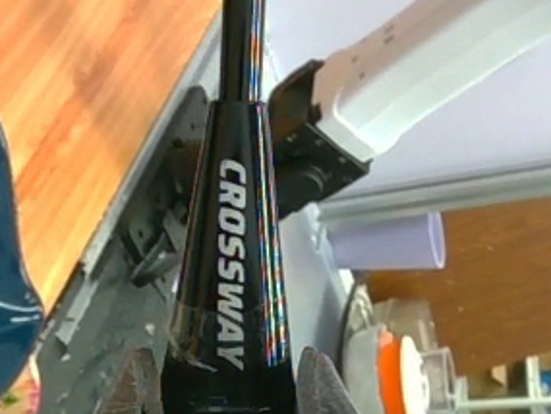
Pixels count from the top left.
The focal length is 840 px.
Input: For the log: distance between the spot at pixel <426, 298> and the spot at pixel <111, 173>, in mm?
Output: 2332 mm.
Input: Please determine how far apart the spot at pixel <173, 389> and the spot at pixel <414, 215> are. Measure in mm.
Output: 888 mm.
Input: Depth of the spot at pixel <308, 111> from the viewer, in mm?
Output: 563 mm.
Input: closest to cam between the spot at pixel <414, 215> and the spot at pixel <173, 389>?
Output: The spot at pixel <173, 389>.
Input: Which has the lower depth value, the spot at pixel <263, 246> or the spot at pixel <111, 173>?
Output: The spot at pixel <263, 246>.
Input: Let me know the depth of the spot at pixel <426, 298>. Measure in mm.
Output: 2787 mm.
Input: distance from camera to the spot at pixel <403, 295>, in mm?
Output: 2783 mm.
